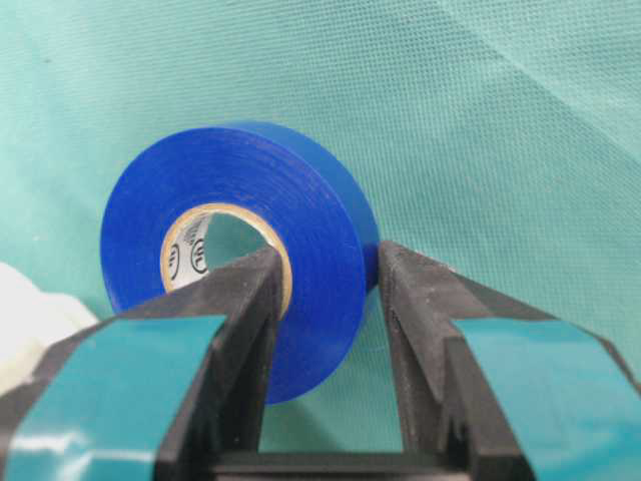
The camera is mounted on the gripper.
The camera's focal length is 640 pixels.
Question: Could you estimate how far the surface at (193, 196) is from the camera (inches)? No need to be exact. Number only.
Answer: 6

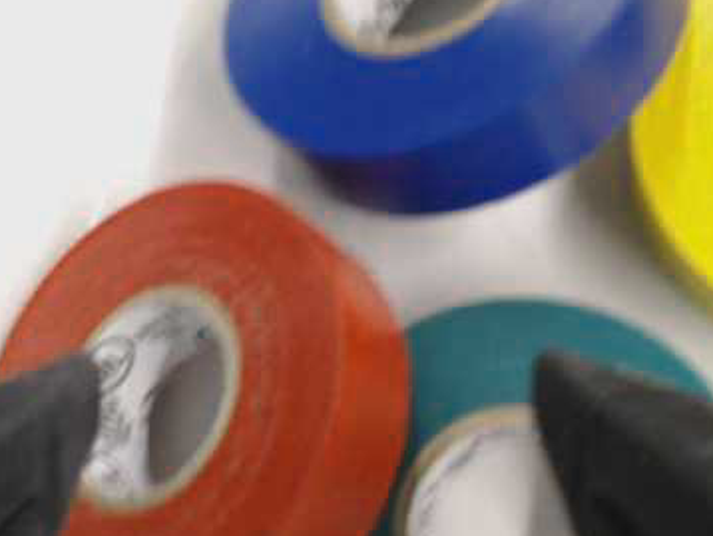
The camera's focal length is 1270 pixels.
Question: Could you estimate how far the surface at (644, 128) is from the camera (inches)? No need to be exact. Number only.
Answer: 8

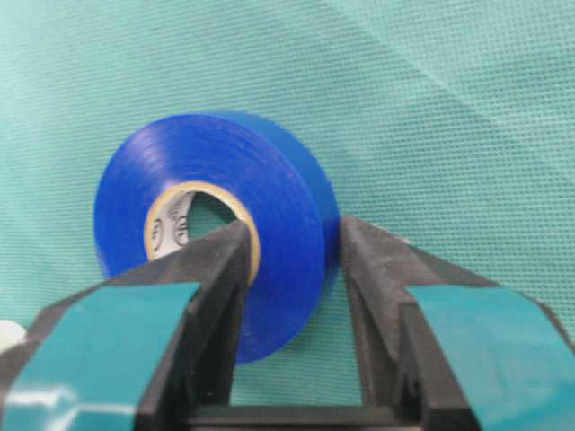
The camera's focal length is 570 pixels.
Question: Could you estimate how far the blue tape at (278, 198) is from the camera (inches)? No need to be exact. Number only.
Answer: 5

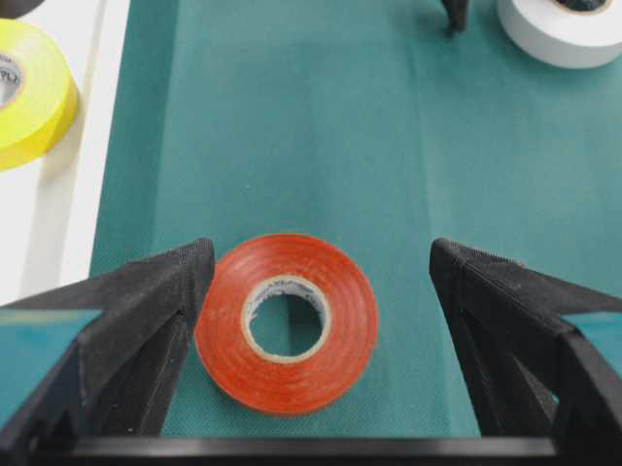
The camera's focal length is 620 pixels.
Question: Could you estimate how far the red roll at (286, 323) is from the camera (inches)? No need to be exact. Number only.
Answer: 10

